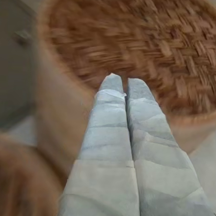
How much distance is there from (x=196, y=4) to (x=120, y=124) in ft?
1.205

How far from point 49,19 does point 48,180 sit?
0.632 ft

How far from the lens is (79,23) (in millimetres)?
372

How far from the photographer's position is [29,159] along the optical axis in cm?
35.6

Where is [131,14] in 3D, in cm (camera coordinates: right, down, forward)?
(3.1, -12.6, 39.9)

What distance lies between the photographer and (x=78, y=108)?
0.313m

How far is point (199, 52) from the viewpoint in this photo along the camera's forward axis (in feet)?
1.232

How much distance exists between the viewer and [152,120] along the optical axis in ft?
0.333

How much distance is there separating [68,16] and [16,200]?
0.237m

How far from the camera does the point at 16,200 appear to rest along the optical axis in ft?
1.192

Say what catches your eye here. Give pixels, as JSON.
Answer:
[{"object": "lid", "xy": [146, 38]}]

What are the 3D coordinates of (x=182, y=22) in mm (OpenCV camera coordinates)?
(98, -114, 398)

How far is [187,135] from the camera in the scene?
314mm

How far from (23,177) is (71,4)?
227 mm

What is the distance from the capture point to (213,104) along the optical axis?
33.9cm
